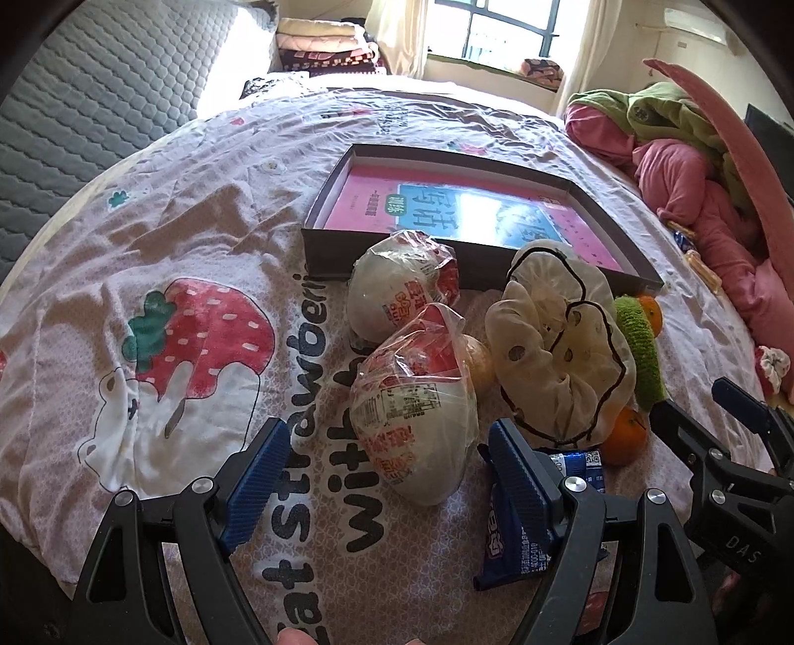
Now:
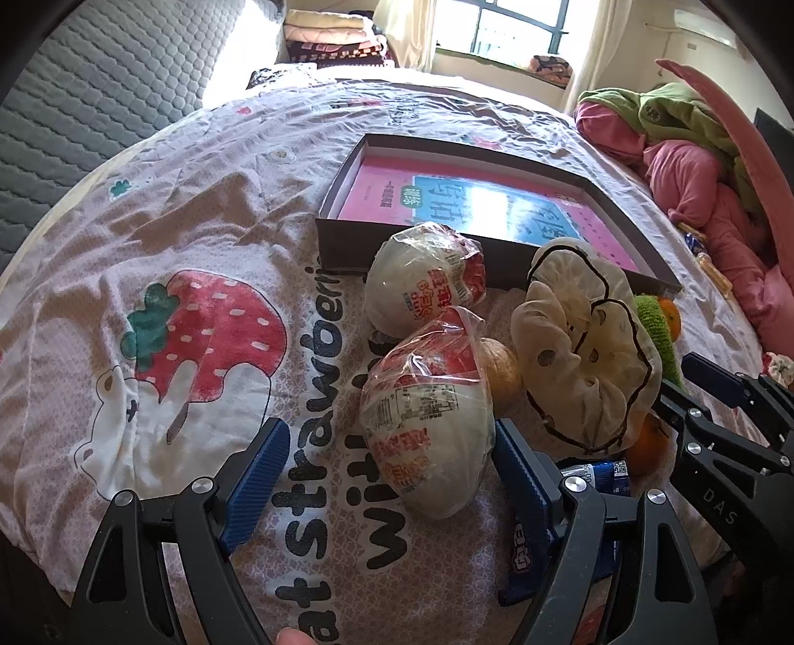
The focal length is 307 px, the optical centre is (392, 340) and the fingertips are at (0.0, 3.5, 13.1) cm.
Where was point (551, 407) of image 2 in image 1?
[522, 401]
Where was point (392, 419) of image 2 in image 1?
[379, 418]
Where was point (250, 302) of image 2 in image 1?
[241, 307]
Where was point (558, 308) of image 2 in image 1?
[531, 307]
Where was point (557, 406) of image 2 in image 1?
[528, 400]
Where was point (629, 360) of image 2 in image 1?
[604, 361]
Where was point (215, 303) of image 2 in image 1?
[209, 309]
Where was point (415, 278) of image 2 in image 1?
[393, 290]
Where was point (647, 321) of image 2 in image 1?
[630, 325]
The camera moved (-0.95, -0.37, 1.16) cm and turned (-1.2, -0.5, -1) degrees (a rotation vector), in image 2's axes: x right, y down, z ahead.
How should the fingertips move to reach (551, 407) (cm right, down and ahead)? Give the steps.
Match in image 1: (522, 401)
Lens distortion: too large to triangulate
Estimated depth ≈ 12.3 cm
Right of the camera ≈ 7.2 cm
Down from the camera ≈ 3.0 cm
Offset = (right, down, depth) − fingertips = (7.2, 3.0, 12.3) − (0.0, 3.5, 13.1) = (7.2, -0.5, -0.8) cm
Would the fingertips close on that exact spot? no
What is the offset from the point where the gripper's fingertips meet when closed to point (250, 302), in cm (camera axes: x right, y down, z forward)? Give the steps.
Match in image 1: (241, 307)
Lens distortion: small
Corrected for the turn = (241, 307) rotated by (1.2, 0.5, 1) degrees = (245, 298)
Shift in x = 245 − 250 = -5 px, too small to triangulate
Estimated depth ≈ 15.4 cm
Right of the camera ≈ -7.8 cm
Down from the camera ≈ -2.0 cm
Offset = (right, down, depth) − fingertips = (-7.8, -2.0, 15.4) − (0.0, 3.5, 13.1) = (-7.8, -5.5, 2.3) cm
Would the fingertips close on that exact spot? no
